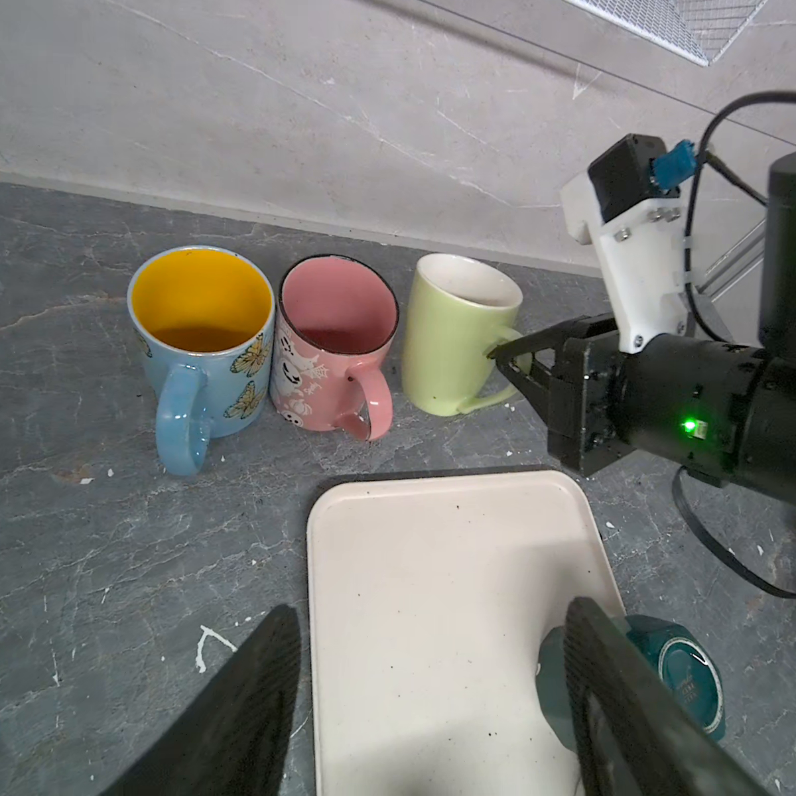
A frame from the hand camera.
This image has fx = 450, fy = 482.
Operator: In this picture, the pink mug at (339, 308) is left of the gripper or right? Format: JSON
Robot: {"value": "left"}
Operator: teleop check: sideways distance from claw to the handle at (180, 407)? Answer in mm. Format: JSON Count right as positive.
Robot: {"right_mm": -149}
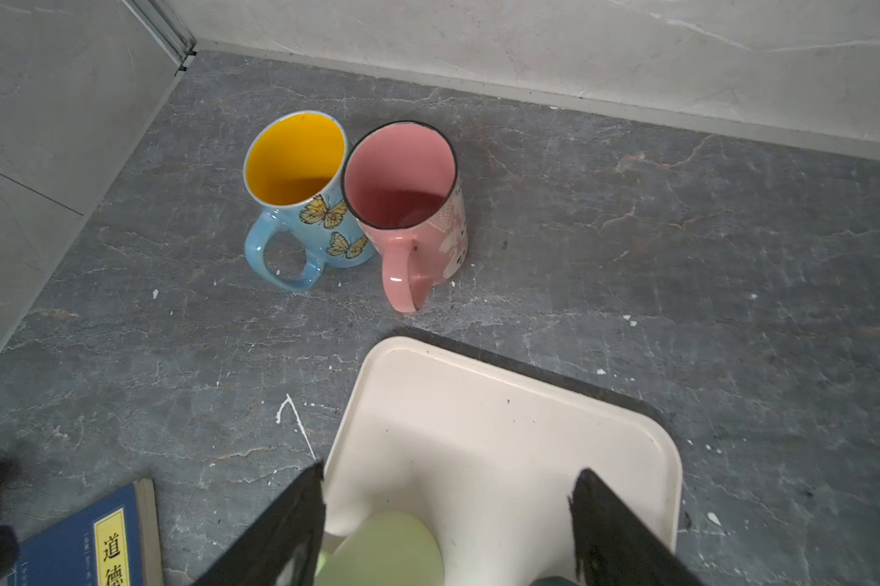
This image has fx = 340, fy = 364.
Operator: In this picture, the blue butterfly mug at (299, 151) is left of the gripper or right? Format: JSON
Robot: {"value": "left"}
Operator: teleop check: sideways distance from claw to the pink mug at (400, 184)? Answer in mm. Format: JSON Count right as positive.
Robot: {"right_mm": -48}
